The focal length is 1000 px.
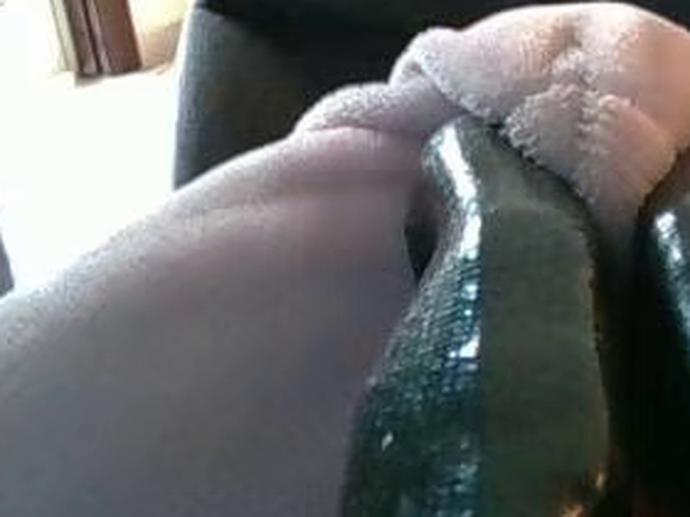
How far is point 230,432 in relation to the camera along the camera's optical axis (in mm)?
96

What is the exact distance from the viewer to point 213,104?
659mm

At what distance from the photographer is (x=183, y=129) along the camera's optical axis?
69.2 centimetres

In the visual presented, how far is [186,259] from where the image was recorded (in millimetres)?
104

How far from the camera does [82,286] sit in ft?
0.350

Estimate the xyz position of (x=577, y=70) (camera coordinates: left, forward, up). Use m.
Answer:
(-0.021, 0.087, 0.017)

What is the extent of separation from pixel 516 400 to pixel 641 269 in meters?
0.020

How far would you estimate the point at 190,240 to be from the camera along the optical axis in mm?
106

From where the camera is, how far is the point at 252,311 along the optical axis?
3.97 inches

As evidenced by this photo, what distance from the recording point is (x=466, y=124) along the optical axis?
3.60 inches

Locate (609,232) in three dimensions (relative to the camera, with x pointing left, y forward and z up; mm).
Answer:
(-21, 76, 2)

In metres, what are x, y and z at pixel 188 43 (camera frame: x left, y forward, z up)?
(0.110, 0.698, 0.152)

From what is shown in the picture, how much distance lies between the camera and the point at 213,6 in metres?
0.672

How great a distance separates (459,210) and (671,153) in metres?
0.021

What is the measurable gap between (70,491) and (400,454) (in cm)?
4.9

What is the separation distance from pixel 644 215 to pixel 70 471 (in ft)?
0.188
